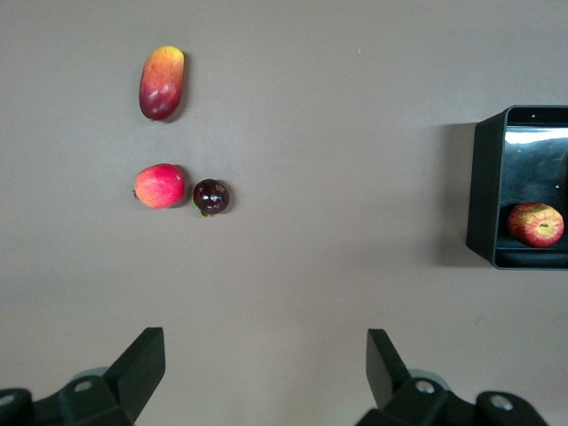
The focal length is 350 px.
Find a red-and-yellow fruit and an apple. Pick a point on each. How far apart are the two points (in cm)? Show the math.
Red-and-yellow fruit: at (162, 71), depth ≈ 54.0 cm
Apple: at (535, 224), depth ≈ 54.2 cm
Gap across the image ≈ 63.9 cm
Depth gap = 54.2 - 54.0 = 0.2 cm
Total distance = sqrt(gap across the image^2 + depth gap^2) = sqrt(63.9^2 + 0.2^2) = 63.9 cm
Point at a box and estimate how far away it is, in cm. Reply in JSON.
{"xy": [519, 166], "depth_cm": 59.6}
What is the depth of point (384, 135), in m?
0.59
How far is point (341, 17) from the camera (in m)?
0.57
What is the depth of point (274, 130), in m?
0.60
